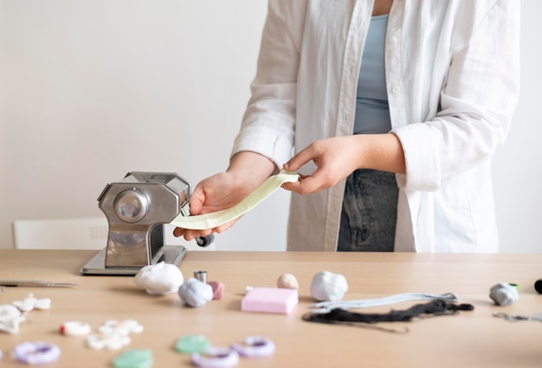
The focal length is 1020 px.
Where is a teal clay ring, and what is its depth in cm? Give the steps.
Position in the image: (192, 344)
Endpoints: (175, 345), (209, 343)
Span in the image = √((209 - 175)² + (345 - 343)²) = 34 px
Actual span ≈ 4.1 cm
Depth = focal length · actual span / span in the image = 1020 · 4.1 / 34 = 123.0 cm
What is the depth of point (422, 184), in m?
1.709
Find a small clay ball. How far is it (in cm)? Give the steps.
Position in the image: (328, 287)
Endpoints: (311, 287), (347, 286)
Span in the image = √((347 - 311)² + (287 - 286)²) = 36 px
Actual span ≈ 4.9 cm
Depth = focal length · actual span / span in the image = 1020 · 4.9 / 36 = 138.8 cm
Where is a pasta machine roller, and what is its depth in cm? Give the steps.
Position in the image: (140, 222)
Endpoints: (109, 274), (171, 173)
Span in the image = √((171 - 109)² + (274 - 173)²) = 119 px
Actual span ≈ 17.9 cm
Depth = focal length · actual span / span in the image = 1020 · 17.9 / 119 = 153.4 cm
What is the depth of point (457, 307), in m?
1.344
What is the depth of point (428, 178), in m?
1.700
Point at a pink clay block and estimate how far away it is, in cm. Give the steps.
Position in the image: (269, 300)
Endpoints: (241, 301), (298, 299)
Span in the image = √((298 - 241)² + (301 - 299)²) = 57 px
Actual span ≈ 7.5 cm
Depth = focal length · actual span / span in the image = 1020 · 7.5 / 57 = 134.2 cm
